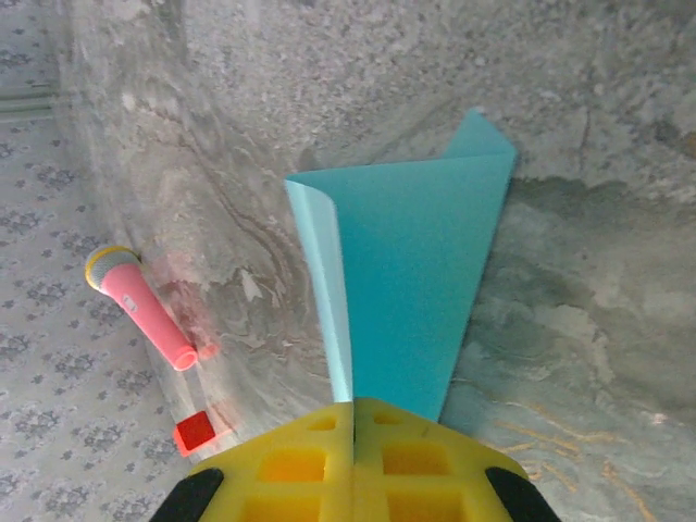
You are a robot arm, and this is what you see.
Query: Tell me the distance from the viewpoint to point (227, 318). Tell me briefly.
Result: Close to 27 cm.
Query: Estimate depth: point (56, 405). Tell me briefly.
Result: Close to 60 cm.
Query: Give me the range from the camera to point (294, 173). Answer in a sentence.
Result: That's 15 cm.
